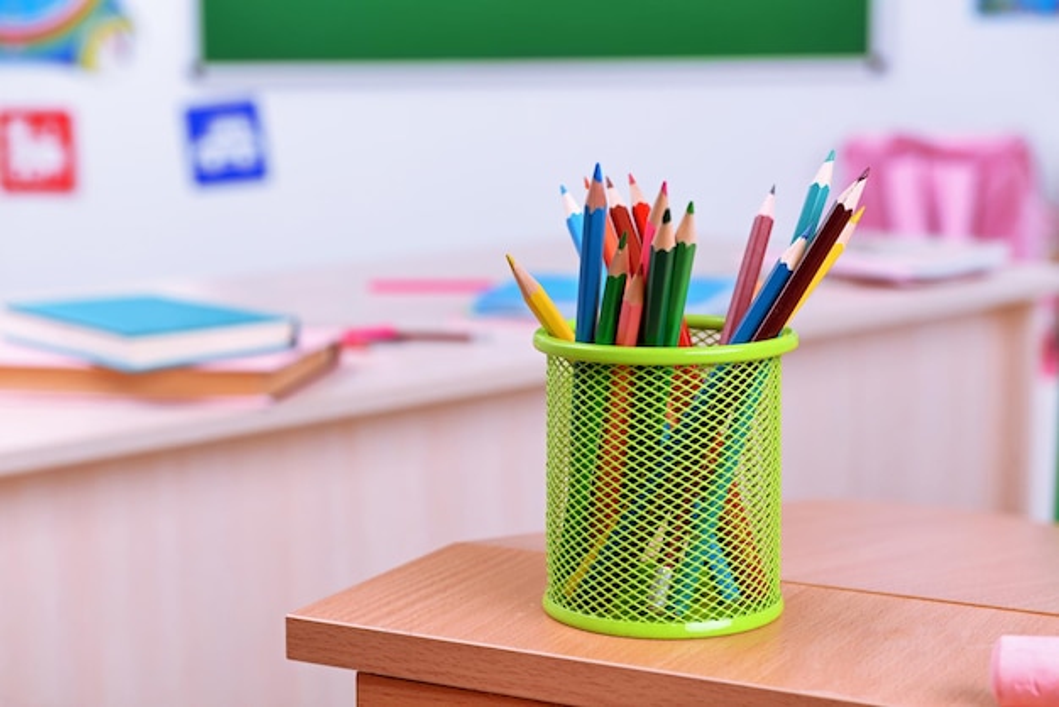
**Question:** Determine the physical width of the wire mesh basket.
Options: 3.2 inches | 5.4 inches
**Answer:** 3.2 inches

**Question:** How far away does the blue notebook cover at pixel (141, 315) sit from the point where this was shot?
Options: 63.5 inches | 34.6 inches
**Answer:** 63.5 inches

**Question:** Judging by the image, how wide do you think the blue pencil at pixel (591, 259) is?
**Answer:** 0.3 inches.

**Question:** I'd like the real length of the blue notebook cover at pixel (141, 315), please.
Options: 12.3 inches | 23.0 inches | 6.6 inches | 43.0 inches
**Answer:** 6.6 inches

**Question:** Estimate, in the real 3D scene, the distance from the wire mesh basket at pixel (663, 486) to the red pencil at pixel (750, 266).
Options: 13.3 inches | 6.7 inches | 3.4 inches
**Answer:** 3.4 inches

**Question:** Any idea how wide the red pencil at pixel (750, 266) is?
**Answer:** 0.3 inches.

